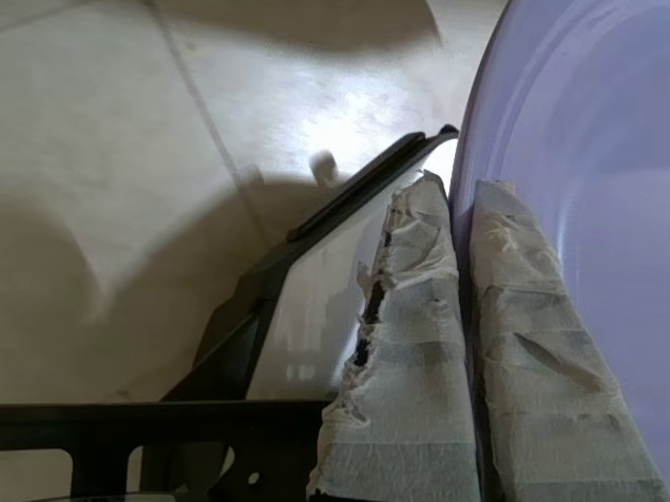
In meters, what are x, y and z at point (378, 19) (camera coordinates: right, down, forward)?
(0.046, -0.239, 0.703)

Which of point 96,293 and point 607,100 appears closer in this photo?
point 607,100

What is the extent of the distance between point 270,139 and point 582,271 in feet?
1.801

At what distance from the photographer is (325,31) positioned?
2.251ft

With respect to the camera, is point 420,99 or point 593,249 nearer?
point 593,249

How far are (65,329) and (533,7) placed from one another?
1.919ft

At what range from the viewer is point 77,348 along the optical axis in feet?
2.097

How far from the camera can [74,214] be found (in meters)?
0.629

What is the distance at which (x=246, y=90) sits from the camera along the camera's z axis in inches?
26.30

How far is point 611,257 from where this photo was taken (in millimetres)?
159

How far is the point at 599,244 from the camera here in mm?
158

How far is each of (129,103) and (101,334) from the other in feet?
0.690

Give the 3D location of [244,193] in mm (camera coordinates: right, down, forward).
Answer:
(-86, -56, 677)

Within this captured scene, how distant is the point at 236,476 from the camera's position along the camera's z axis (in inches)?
9.33

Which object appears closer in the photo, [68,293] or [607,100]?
[607,100]

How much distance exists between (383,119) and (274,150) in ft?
0.397

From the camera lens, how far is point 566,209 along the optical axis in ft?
0.509

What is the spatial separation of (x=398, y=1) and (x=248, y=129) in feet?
0.684

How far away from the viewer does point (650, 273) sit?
0.531ft

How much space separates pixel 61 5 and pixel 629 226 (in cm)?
58.0

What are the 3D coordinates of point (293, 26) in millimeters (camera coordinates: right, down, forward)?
(-39, -219, 675)
